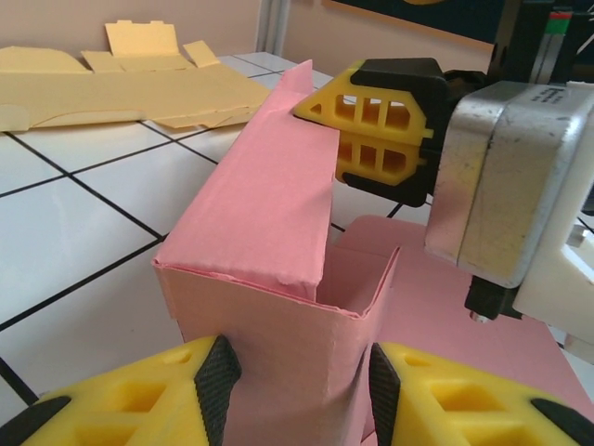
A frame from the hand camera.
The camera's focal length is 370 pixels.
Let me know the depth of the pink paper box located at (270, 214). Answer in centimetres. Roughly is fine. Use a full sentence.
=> The pink paper box located at (270, 214) sits 10 cm from the camera.
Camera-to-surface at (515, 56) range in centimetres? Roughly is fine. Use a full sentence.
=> From the look of it, the surface at (515, 56) is 11 cm from the camera.
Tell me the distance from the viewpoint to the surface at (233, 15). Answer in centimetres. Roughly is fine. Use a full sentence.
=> The surface at (233, 15) lies at roughly 64 cm from the camera.
